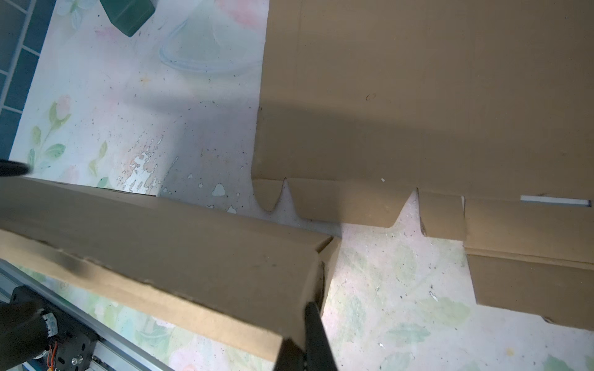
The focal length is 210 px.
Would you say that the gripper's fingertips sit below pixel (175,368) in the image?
No.
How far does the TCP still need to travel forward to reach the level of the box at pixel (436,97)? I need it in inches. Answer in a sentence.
Along the gripper's pointing direction, the box at pixel (436,97) lies ahead of the fingertips by 8.1 in.
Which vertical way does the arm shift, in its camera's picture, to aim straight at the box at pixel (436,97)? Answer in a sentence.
To face the box at pixel (436,97) head-on, the arm should shift in its camera frame up.
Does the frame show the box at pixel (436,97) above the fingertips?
Yes.
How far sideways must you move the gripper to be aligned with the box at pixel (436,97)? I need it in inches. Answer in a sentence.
The horizontal offset in the image from the tool tip to the box at pixel (436,97) is 6.4 in right.
